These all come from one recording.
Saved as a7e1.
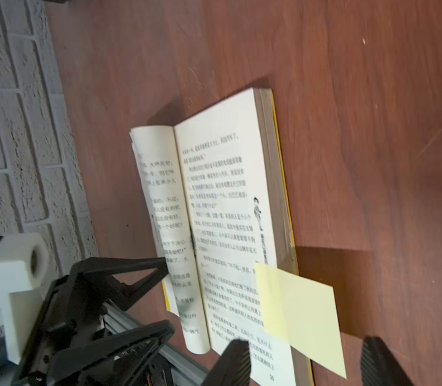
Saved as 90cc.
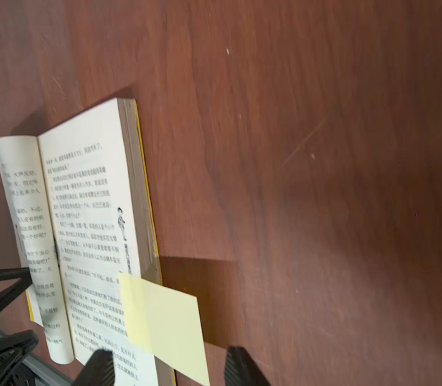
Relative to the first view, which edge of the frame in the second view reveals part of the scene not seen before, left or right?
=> Right
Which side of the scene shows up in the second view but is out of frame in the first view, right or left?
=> Right
